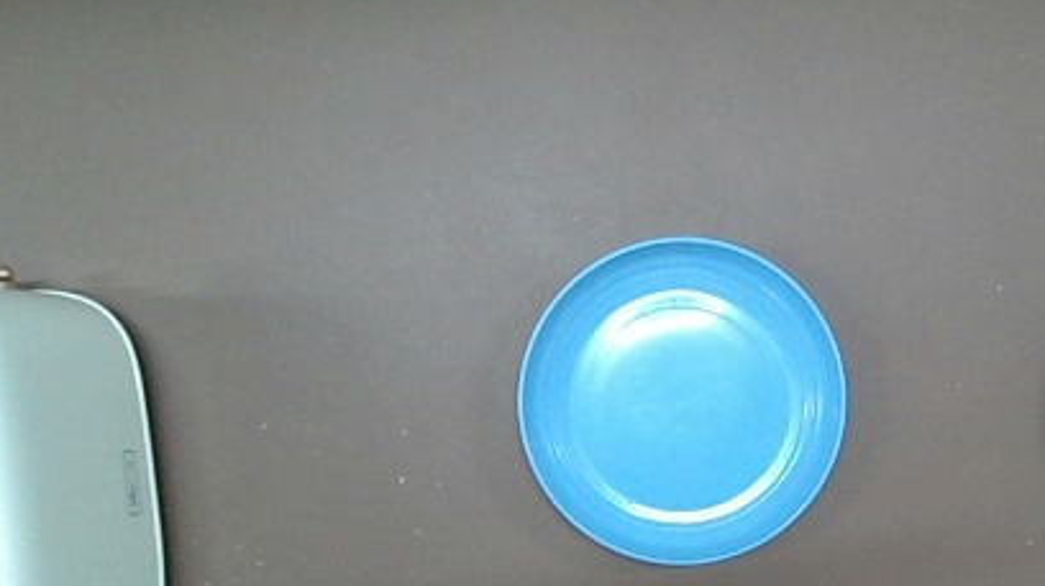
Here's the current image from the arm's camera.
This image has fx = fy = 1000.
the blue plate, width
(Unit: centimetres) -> Around 19.8cm.
